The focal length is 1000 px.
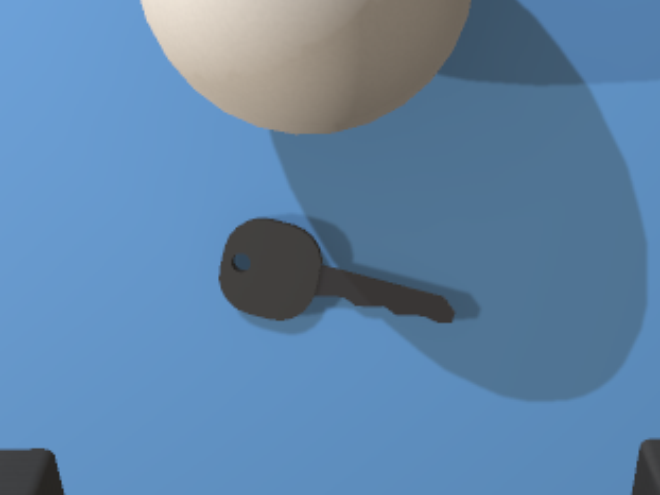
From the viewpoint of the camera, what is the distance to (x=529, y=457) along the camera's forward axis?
0.21 metres

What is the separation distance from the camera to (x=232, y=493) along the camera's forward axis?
219 mm

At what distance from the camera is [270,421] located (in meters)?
0.21

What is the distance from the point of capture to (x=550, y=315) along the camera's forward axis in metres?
0.20

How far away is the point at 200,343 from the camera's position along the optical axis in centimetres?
21.4

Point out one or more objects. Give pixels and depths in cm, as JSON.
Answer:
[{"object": "key", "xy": [304, 277], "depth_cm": 20.6}]

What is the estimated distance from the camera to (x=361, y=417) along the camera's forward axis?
21.3 cm

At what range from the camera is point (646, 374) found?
20.3cm

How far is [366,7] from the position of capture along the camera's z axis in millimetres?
147

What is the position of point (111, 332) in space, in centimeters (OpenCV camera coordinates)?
(-4.6, 1.8, 21.6)
